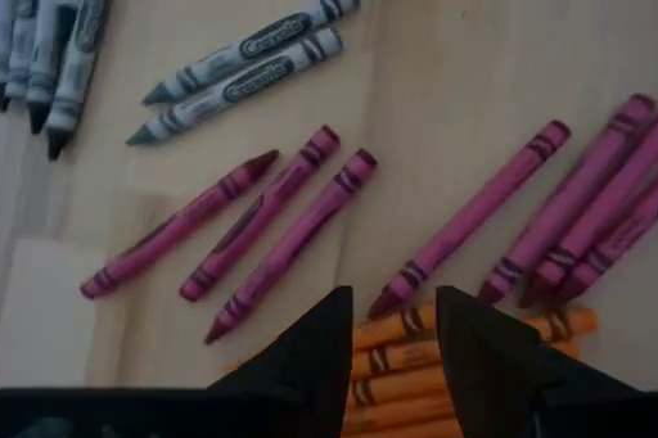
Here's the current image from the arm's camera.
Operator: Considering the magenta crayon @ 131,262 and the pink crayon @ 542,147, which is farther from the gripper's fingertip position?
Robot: The magenta crayon
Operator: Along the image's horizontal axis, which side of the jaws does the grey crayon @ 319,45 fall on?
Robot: Left
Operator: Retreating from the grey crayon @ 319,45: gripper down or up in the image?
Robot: Down
